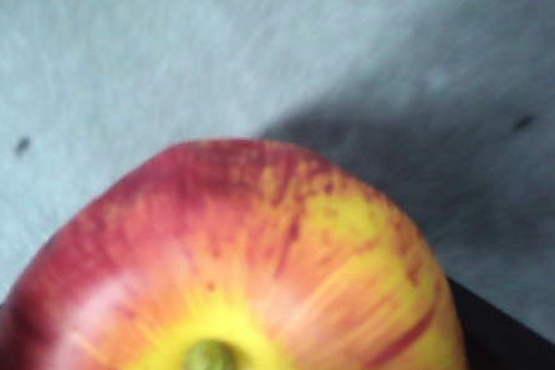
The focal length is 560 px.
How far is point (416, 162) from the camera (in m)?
0.13
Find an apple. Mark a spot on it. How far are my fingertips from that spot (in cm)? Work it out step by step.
Where the fingertips would meet: at (244, 277), depth: about 12.3 cm
Apple: at (243, 294), depth: about 6.6 cm
Ahead = object depth - fingertip depth = 6.6 - 12.3 = -5.7 cm
Right of the fingertips: about -0.1 cm
Down from the fingertips: about -1.2 cm
Distance = sqrt(ahead^2 + right^2 + down^2) = sqrt((-5.7)^2 + (-0.1)^2 + (-1.2)^2) = 5.8 cm
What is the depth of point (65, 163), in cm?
14.2
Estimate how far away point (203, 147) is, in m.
0.08
